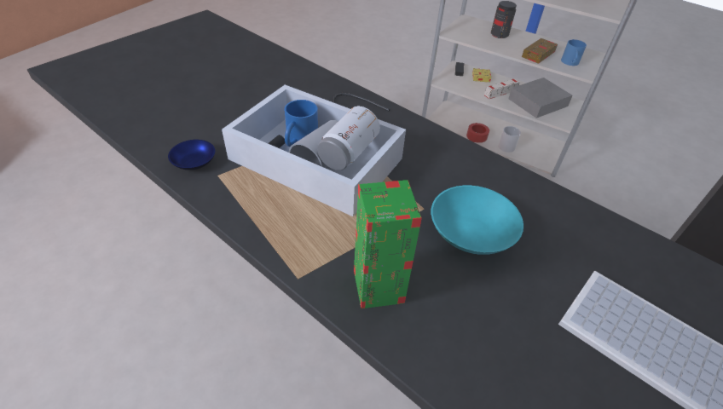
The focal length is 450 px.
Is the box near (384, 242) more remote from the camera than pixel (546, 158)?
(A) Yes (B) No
B
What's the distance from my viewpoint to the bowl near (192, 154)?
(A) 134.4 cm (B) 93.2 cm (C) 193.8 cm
B
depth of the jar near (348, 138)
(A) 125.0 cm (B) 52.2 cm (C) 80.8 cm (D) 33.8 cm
C
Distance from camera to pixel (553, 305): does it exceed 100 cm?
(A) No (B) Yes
A
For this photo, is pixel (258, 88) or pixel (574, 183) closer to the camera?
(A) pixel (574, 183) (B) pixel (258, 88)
B
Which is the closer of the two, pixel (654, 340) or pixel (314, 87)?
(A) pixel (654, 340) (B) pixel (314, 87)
A
